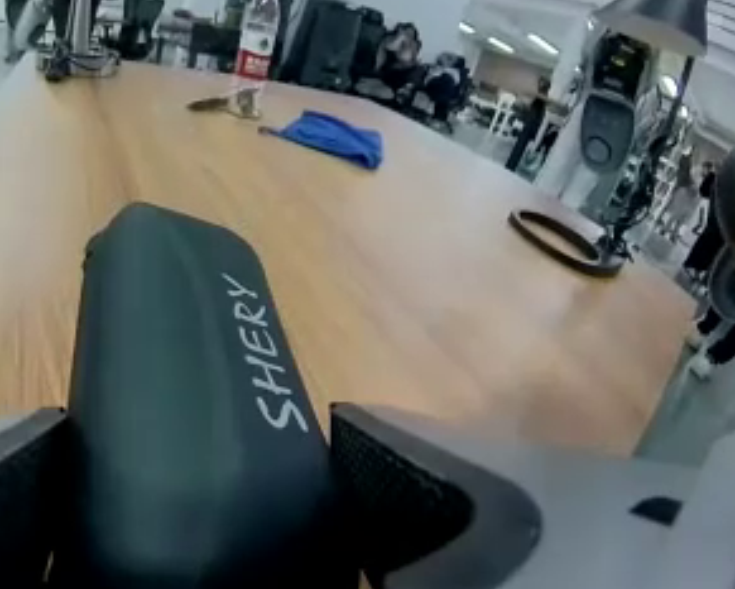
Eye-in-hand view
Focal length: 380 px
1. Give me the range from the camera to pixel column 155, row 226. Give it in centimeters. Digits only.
10.9
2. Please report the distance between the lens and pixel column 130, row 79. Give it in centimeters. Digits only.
49.8
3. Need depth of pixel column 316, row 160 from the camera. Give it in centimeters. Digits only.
45.3
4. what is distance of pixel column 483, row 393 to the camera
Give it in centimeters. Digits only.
23.3
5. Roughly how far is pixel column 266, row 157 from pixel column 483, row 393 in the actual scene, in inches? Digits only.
12.4
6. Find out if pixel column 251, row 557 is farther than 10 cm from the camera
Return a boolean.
false
